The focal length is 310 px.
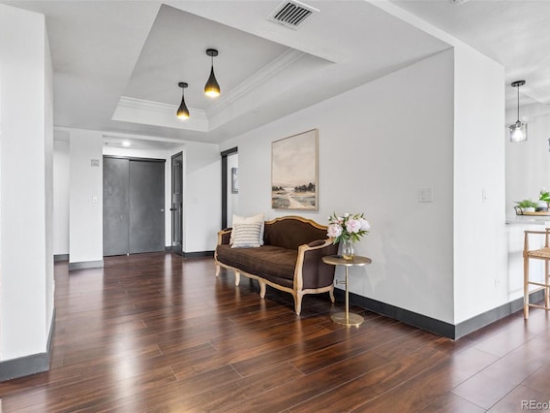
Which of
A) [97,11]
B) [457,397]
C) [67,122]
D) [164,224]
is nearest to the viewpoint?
[457,397]

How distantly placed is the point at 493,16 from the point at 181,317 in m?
3.75

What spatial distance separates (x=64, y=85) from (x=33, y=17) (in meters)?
1.51

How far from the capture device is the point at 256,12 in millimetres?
2204

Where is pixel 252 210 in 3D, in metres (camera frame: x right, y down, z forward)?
(-0.41, 0.08, 5.71)

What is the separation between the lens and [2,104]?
80.0 inches

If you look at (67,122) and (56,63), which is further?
(67,122)

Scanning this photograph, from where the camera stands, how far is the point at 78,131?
554cm

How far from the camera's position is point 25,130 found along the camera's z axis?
209 cm

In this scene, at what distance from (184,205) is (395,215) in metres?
4.69

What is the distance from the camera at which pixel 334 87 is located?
141 inches

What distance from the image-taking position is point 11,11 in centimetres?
211

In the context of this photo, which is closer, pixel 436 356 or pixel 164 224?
pixel 436 356

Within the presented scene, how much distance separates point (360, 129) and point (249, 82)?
1.73 m

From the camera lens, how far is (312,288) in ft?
11.1

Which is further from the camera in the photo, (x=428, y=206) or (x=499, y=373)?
(x=428, y=206)

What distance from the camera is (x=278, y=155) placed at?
489 centimetres

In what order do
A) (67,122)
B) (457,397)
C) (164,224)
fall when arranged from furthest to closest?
(164,224)
(67,122)
(457,397)

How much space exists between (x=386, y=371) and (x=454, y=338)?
2.98 feet

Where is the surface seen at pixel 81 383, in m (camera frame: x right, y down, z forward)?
(-1.24, 1.13, 2.01)

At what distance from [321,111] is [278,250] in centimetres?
193

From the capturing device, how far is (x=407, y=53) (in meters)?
2.79

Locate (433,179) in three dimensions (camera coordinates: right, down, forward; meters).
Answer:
(1.43, -0.24, 2.83)
